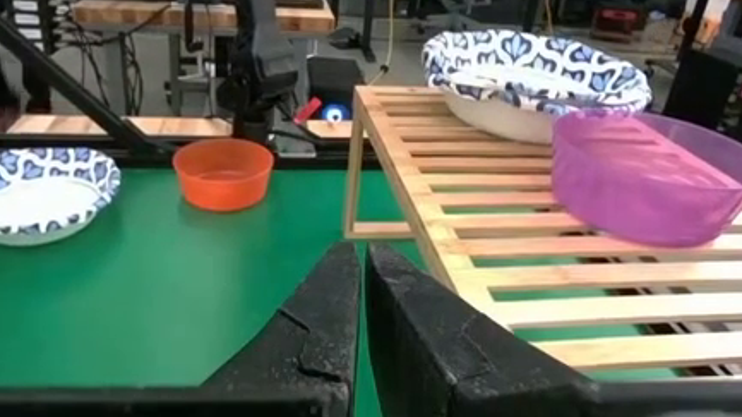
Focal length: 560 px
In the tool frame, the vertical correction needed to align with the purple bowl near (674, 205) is 6.2 centimetres down.
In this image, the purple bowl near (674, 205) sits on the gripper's right.
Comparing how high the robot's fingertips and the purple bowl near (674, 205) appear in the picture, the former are lower.
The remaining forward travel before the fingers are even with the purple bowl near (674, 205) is 18.3 centimetres.
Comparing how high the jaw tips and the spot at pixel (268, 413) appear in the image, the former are higher.
